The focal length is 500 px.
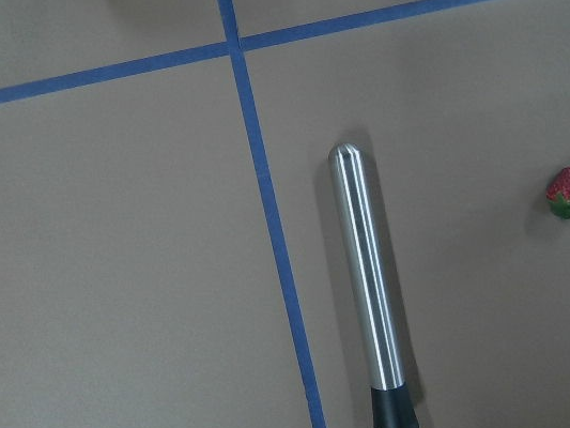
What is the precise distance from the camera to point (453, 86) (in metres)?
0.357

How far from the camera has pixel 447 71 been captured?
1.167 ft

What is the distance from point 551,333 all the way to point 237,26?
32.3 centimetres

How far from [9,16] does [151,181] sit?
0.150 m

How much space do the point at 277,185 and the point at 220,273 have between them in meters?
0.076

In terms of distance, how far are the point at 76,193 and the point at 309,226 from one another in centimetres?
16.8

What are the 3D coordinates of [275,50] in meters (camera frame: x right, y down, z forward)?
(-0.007, -0.116, 0.351)

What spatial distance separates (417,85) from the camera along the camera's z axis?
35.6cm

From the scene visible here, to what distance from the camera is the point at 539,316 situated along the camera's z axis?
0.370 m

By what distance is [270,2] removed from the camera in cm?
34.9

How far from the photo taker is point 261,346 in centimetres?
36.5

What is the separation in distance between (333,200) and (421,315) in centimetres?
10.8

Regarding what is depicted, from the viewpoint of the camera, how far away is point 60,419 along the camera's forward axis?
0.363 metres

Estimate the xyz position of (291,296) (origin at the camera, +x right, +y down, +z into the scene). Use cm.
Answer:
(0.5, 6.1, 36.3)

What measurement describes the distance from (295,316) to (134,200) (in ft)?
0.470

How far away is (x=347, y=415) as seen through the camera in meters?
0.371

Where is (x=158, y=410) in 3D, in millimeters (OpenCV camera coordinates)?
(-92, 143, 366)

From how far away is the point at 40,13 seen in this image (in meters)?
0.344
